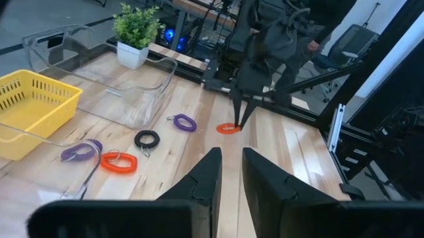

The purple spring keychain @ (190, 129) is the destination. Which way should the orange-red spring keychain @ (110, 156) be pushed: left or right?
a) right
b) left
a
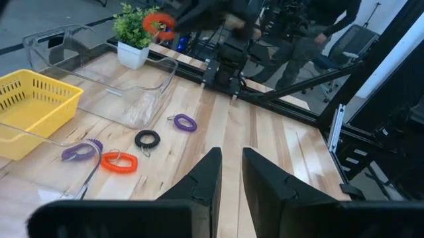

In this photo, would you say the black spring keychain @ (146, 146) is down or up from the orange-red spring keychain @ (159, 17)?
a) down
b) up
a
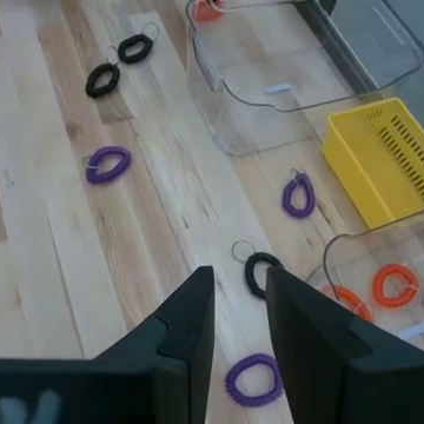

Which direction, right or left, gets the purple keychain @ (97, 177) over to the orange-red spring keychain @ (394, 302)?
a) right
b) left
a
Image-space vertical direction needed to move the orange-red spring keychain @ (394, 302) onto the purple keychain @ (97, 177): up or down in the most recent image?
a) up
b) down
a
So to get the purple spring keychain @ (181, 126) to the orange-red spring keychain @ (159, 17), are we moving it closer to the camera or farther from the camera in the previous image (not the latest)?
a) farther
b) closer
b
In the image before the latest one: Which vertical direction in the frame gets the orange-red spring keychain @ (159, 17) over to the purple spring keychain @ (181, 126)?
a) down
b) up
a
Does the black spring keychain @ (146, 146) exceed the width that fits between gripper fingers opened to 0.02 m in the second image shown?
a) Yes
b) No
a
